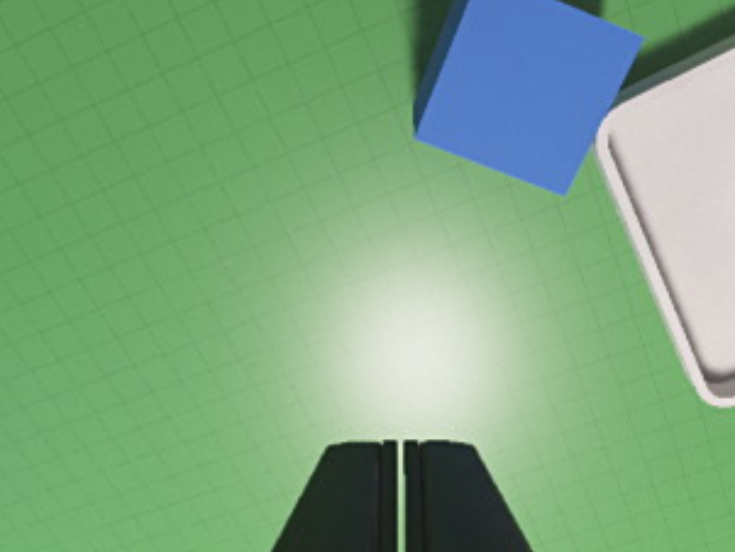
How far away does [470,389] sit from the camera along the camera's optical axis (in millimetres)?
250

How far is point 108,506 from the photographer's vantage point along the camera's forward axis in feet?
0.91

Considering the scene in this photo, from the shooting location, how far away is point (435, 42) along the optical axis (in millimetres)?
206

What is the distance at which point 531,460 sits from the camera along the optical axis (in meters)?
0.26

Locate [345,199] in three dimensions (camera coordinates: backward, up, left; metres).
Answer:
(-0.225, 0.023, 0.007)

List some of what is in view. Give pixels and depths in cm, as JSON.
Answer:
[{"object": "cube", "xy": [521, 81], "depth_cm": 17.0}]

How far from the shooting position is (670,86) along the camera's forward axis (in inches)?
7.72

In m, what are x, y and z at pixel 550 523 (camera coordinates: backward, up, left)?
(-0.272, -0.092, -0.068)

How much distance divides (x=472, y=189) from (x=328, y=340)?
0.225 feet

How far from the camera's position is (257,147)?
8.66 inches

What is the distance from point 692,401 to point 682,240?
6.1 cm

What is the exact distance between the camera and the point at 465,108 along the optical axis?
17.3 centimetres

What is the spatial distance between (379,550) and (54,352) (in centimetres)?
19.5

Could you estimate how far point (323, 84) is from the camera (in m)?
0.21
